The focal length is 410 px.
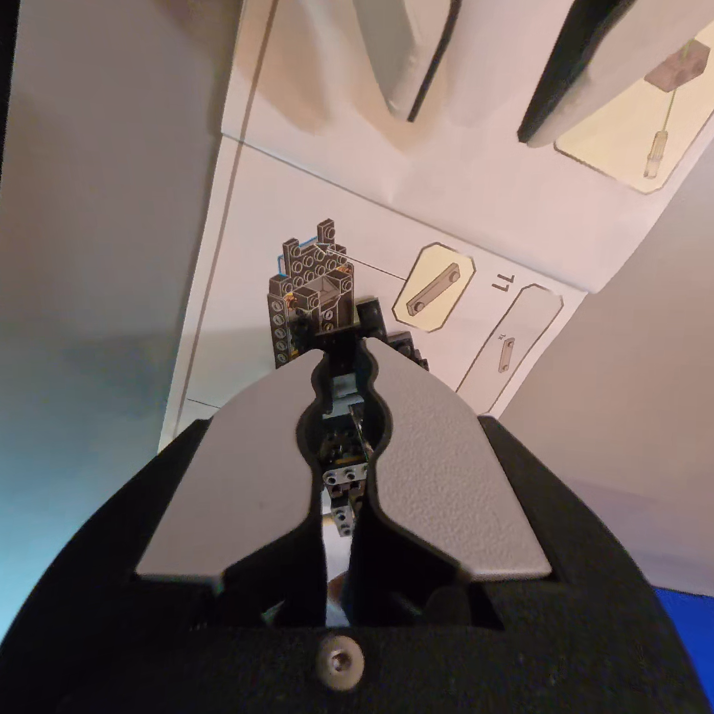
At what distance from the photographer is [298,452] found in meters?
0.084

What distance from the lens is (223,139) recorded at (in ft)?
0.400

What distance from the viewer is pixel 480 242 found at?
137mm

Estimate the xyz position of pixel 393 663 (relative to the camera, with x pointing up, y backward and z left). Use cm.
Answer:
(-3.7, -4.8, -0.4)

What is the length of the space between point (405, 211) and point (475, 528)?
0.320ft

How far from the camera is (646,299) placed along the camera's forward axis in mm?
150

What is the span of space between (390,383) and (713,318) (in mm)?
131

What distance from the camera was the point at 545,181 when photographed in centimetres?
12.9

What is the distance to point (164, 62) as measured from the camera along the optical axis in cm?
11.6

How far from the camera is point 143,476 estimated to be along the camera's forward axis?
0.256 ft

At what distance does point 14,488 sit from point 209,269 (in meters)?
0.152

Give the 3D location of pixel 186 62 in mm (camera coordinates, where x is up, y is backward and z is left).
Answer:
(79, -116, 46)

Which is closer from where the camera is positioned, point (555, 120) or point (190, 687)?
point (190, 687)

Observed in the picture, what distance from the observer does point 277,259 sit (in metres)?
0.138

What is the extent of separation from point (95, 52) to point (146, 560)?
0.426 ft

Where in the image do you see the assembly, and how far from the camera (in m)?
(368, 308), 0.141 m
